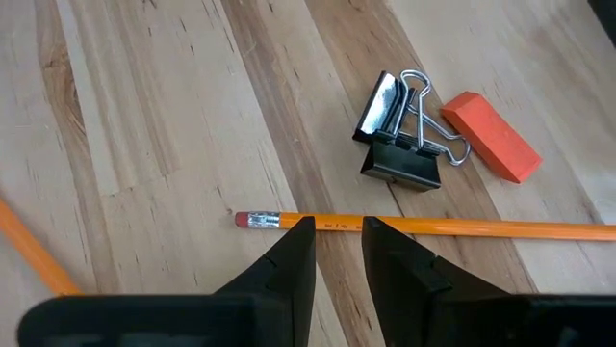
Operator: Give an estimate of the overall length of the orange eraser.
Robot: 5.0 centimetres
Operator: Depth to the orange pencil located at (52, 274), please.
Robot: 13.9 centimetres
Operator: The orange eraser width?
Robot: 2.1 centimetres
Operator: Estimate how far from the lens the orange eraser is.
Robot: 14.6 centimetres
